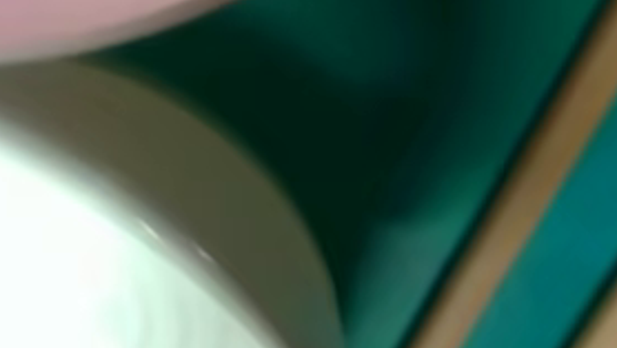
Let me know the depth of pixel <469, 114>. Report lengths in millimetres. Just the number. 109
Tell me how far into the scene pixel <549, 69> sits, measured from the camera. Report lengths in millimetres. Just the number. 104
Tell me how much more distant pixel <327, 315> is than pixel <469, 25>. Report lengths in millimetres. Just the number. 21
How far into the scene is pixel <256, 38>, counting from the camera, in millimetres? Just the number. 110
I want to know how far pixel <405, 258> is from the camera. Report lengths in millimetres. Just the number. 121
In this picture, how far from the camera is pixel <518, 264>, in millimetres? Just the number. 118
